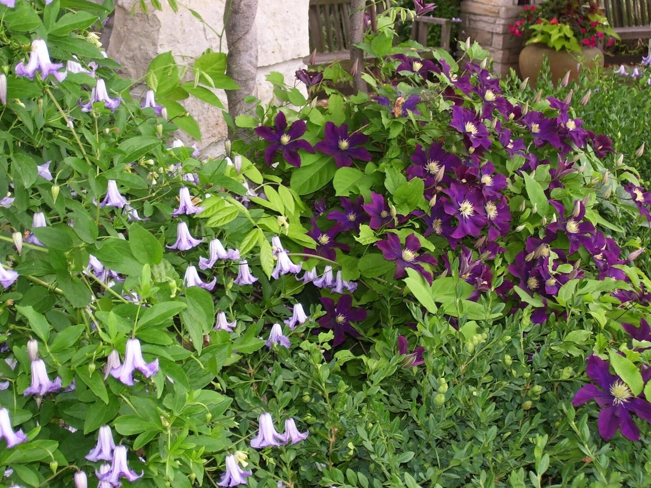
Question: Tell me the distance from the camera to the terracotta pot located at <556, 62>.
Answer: about 485 centimetres

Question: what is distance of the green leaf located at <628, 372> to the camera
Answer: about 119 centimetres

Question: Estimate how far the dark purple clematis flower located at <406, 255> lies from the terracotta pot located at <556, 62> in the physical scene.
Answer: about 369 centimetres

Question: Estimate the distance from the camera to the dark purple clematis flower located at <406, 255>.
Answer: about 143 centimetres

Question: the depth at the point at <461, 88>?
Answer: about 161 centimetres

